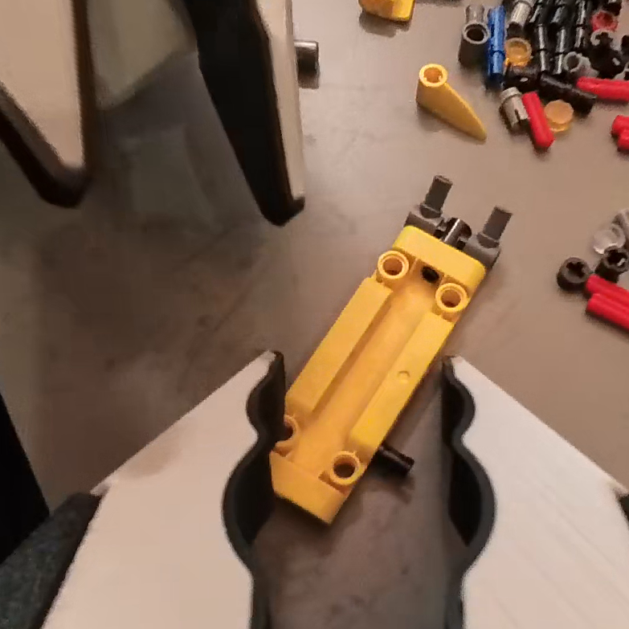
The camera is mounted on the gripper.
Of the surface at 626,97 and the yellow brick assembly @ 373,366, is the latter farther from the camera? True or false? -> False
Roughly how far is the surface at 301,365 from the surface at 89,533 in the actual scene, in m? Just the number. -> 0.078
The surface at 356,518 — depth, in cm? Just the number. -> 14.0
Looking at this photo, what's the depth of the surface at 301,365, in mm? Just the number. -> 157
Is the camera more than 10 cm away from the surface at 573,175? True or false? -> True
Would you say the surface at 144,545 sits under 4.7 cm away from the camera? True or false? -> False
